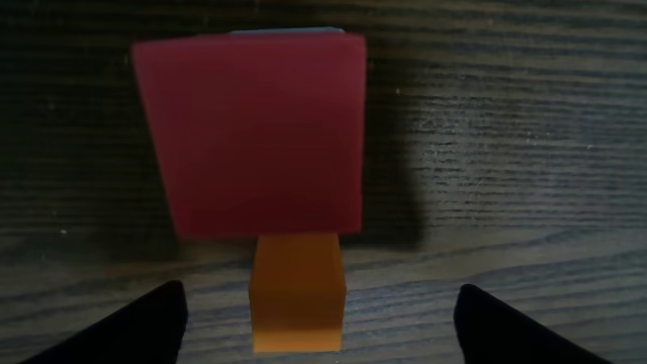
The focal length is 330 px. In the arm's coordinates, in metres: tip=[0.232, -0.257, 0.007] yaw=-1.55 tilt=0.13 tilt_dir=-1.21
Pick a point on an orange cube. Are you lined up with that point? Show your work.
Orange cube: at (296, 302)
Spot straight below the gripper: (317, 304)
Error right in the picture ≈ -0.006 m
Error up in the picture ≈ 0.010 m
Picture right, in the arm's axes = (cos(yaw), sin(yaw)) = (cos(-1.55), sin(-1.55)) = (0.021, -1.000)
Picture up, in the arm's axes = (-sin(yaw), cos(yaw)) = (1.000, 0.021)
Move = error right × picture right + error up × picture up = -0.006 × (0.021, -1.000) + 0.010 × (1.000, 0.021) = (0.010, 0.006) m
Goal = tip + move = (0.232, -0.257) + (0.010, 0.006) = (0.242, -0.251) m
Distance to move = √(0.010² + 0.006²) = 0.012 m
Lined up (within 0.02 m)? 0.012 < 0.02, so yes
